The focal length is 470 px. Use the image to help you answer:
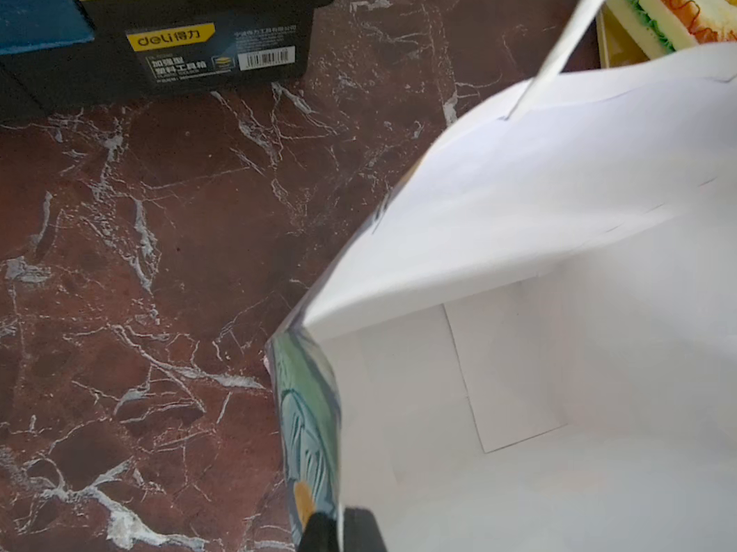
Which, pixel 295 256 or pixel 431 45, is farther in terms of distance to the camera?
pixel 431 45

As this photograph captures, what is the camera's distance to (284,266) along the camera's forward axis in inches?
14.02

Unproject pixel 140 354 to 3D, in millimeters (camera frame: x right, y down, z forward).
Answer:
(-165, 53, 328)

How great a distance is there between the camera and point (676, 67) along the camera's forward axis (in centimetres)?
11.4

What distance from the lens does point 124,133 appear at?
0.349 meters

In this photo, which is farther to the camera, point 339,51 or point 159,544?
point 339,51

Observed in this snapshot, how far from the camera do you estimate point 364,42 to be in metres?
0.399

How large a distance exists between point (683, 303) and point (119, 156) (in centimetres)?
37.4

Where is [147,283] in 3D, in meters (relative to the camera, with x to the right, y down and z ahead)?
(-0.164, 0.005, 0.336)

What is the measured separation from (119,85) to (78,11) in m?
0.094

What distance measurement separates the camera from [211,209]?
1.158ft

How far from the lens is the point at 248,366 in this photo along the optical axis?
340 millimetres

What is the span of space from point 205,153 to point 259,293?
113 millimetres

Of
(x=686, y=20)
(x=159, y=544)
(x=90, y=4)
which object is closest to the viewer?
(x=90, y=4)

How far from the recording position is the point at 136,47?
28.7cm

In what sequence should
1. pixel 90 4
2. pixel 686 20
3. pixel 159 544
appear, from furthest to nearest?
pixel 686 20, pixel 159 544, pixel 90 4

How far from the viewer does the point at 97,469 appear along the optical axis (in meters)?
0.312

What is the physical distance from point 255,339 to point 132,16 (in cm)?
20.9

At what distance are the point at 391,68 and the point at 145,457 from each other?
1.126 ft

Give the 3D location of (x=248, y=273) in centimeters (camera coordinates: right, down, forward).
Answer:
(-9.2, -0.2, 35.1)

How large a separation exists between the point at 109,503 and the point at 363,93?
34.5 centimetres

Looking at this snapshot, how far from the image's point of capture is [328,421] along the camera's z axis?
97 millimetres

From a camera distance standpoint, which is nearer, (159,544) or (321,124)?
(159,544)
